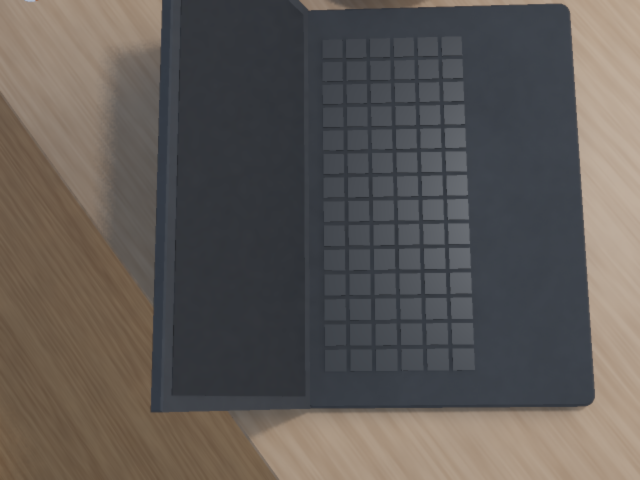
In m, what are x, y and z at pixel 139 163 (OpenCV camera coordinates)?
(-0.145, -0.061, 0.696)

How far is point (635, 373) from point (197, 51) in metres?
0.396

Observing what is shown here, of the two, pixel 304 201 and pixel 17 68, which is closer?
pixel 304 201

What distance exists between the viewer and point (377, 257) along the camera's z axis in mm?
660

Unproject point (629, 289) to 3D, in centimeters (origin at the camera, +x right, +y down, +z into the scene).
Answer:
(23.6, 3.8, 65.9)

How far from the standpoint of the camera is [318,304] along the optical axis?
65.6cm

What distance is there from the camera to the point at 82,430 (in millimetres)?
1501

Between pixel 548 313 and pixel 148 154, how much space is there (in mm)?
336

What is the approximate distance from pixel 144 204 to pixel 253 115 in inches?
5.70

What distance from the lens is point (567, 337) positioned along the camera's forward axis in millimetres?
643

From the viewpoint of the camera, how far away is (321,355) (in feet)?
2.129

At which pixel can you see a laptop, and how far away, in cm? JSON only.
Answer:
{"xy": [368, 209], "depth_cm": 66.7}

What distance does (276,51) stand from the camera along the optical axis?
63.8 centimetres

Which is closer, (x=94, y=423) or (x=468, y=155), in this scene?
(x=468, y=155)

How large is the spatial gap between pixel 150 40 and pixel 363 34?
0.578ft

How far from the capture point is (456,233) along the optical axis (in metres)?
0.660

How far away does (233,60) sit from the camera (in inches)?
22.62
